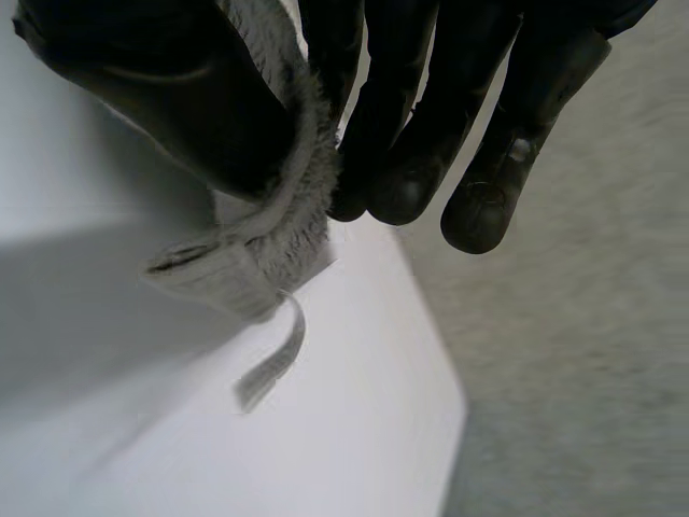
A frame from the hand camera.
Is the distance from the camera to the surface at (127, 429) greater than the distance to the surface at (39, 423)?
Yes

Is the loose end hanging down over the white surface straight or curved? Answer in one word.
Curved

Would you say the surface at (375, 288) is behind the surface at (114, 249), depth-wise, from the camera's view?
Yes

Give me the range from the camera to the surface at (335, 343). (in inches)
16.7 inches

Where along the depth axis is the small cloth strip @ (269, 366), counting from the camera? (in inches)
12.7 inches

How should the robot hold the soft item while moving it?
Pinch it firmly so it doesn't slip.

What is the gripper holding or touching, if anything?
It is holding a fuzzy grey cloth between its black fingers.

